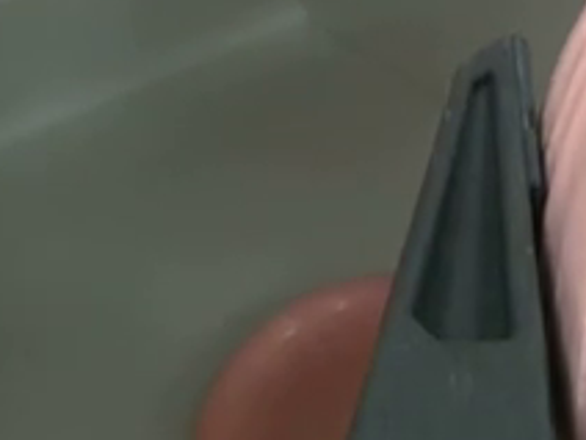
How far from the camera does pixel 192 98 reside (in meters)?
0.703

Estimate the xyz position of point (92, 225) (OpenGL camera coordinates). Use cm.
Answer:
(-11.9, -0.2, -60.1)

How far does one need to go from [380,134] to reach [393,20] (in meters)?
0.082

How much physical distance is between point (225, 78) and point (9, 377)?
0.297 meters

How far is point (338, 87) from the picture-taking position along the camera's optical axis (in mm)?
679

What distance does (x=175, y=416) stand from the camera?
471 millimetres

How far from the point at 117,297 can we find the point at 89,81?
240 mm

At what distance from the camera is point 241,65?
2.403 feet

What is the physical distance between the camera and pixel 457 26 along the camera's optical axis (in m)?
0.526

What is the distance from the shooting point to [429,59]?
56.6cm

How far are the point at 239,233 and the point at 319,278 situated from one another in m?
0.069

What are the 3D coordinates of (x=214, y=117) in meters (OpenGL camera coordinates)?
(-0.053, 0.074, -0.677)

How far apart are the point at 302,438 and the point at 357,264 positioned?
0.136 meters

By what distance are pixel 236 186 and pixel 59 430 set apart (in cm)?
19.3

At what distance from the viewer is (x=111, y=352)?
1.677ft

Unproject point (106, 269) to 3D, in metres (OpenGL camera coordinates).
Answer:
(-0.104, -0.028, -0.566)

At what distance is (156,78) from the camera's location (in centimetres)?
73.6

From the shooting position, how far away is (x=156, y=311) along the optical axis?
53.1 cm
